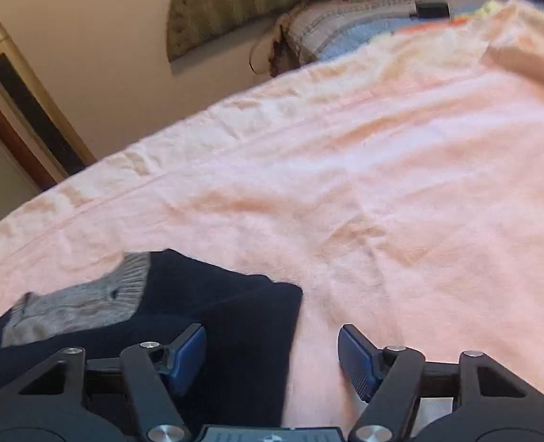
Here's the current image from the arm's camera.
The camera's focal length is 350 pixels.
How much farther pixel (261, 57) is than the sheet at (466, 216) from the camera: 934 mm.
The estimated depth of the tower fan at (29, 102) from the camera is 898 mm.
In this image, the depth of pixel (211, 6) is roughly 990 mm.
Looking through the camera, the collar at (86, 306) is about 262 mm away.
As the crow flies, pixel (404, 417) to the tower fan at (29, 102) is 1239 mm.
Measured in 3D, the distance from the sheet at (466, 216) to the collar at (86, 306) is 287 mm.
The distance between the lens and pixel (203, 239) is 260 mm.
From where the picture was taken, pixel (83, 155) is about 1090 mm away.
